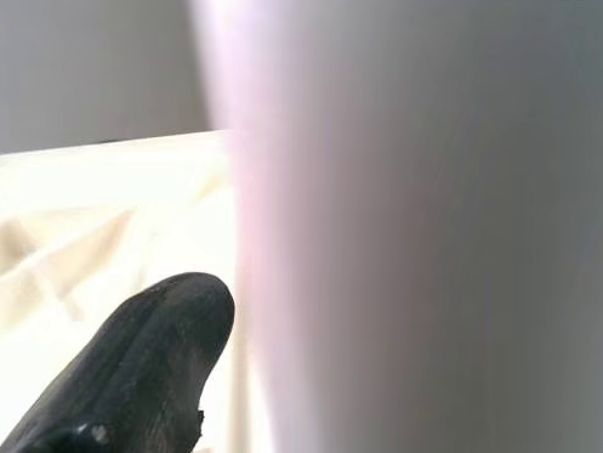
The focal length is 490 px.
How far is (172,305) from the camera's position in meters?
0.079

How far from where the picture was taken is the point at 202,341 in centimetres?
8.5

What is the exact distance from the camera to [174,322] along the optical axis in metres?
0.075

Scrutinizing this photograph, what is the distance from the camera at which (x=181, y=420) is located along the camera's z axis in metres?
0.074

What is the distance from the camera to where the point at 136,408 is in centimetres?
5.9

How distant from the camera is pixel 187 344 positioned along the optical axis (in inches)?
3.03

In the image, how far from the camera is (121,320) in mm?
80
